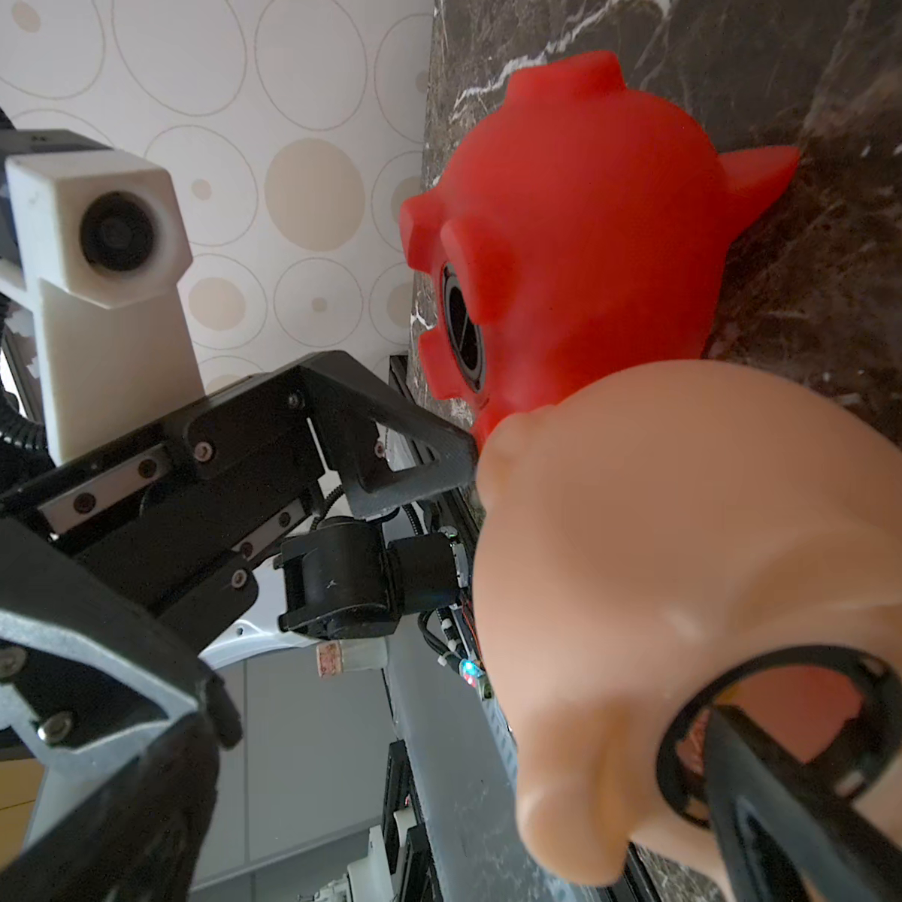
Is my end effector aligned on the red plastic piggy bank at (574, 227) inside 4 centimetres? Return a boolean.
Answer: false
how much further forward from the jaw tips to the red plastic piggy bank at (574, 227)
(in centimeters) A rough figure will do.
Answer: Around 9 centimetres forward.
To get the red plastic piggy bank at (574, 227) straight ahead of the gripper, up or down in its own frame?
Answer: It's up.
